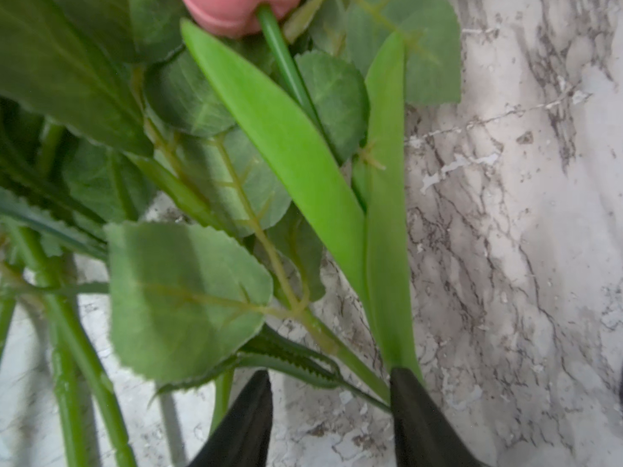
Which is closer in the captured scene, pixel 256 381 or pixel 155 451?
pixel 256 381

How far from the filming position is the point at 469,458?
6.1 centimetres

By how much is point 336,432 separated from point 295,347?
0.156 ft

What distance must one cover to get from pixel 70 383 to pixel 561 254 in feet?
0.735

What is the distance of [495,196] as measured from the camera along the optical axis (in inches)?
5.31

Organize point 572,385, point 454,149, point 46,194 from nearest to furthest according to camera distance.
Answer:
1. point 46,194
2. point 454,149
3. point 572,385

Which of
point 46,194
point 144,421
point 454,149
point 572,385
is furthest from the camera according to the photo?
point 572,385

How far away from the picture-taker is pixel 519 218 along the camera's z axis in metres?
0.139

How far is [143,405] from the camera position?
10.8cm

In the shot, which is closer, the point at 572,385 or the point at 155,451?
the point at 155,451

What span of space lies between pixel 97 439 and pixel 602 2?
296 millimetres

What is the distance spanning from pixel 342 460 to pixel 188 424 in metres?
0.068

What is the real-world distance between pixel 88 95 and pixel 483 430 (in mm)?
204

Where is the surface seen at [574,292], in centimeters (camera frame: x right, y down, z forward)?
(14.6, 3.1, 15.1)

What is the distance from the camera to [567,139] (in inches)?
5.58

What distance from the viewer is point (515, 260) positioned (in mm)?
140

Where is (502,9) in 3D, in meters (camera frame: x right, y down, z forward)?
(0.091, -0.099, 0.128)

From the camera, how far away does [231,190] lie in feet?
0.302

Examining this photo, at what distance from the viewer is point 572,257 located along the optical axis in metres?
0.149

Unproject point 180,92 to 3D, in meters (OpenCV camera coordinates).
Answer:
(-0.038, -0.038, 0.084)

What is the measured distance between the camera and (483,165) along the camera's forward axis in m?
0.132

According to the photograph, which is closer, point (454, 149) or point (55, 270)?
point (55, 270)
